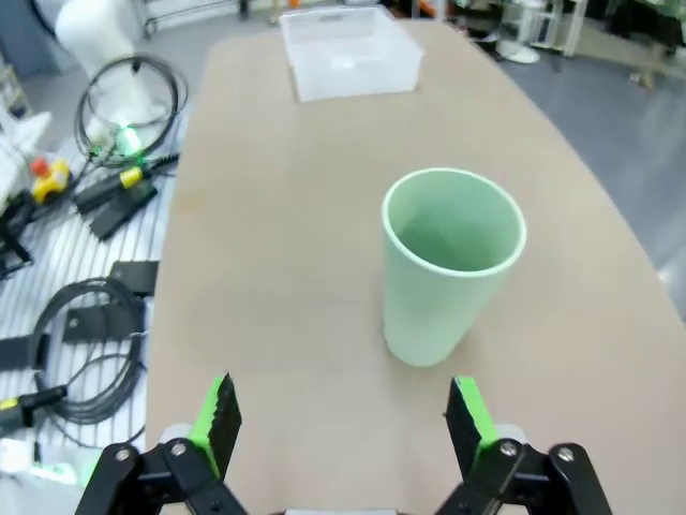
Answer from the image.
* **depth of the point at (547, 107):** 215.6 cm
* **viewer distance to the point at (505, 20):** 259.6 cm
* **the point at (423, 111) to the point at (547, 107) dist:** 215.1 cm
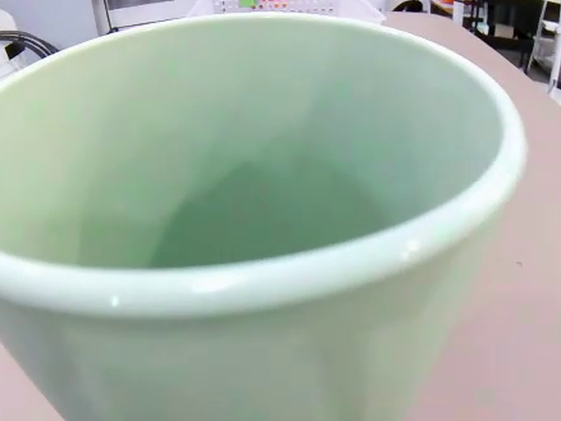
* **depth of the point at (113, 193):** 10.4 cm
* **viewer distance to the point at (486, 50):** 61.0 cm
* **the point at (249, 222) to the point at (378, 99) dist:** 4.8 cm
